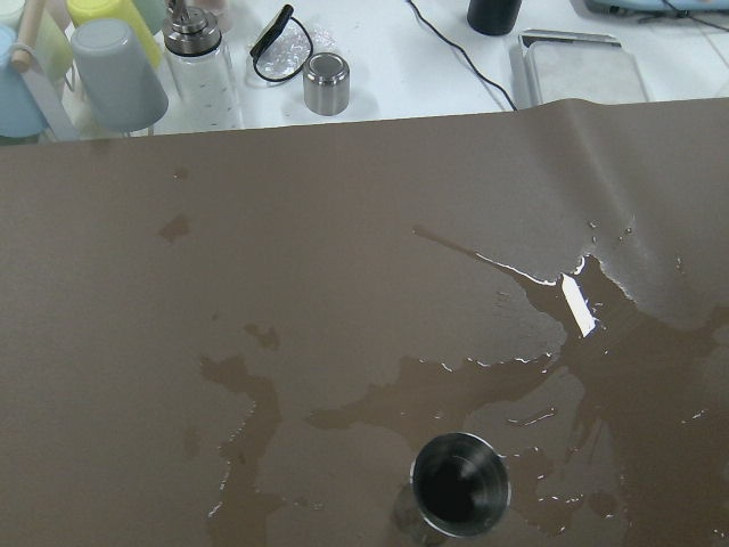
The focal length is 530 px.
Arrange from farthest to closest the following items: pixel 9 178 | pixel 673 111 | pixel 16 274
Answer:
pixel 673 111
pixel 9 178
pixel 16 274

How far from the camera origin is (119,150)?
49.4cm

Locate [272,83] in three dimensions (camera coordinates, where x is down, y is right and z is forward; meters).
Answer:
(-0.247, -0.118, 0.680)

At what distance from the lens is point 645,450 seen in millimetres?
379

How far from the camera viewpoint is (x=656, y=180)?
49.3 centimetres

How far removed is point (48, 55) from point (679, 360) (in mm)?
622

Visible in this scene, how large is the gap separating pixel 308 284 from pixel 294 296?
0.016m

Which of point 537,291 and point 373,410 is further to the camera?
point 537,291

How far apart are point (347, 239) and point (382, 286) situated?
0.053 meters

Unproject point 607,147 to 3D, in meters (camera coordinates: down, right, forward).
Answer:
(-0.124, 0.232, 0.507)

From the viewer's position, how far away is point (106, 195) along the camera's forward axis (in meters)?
0.470

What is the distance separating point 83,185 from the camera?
0.475m

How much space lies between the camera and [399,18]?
75.0 cm

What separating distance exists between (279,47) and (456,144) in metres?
0.330

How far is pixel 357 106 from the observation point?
0.668 m

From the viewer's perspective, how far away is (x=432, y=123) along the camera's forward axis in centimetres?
52.0

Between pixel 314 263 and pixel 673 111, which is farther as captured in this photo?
pixel 673 111

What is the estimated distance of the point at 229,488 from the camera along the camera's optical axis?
1.182 ft

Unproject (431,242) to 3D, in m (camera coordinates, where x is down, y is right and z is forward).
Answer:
(-0.030, 0.057, 0.457)

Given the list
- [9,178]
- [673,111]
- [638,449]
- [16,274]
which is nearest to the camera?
[638,449]

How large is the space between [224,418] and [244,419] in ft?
0.046

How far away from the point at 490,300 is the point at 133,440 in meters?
0.288
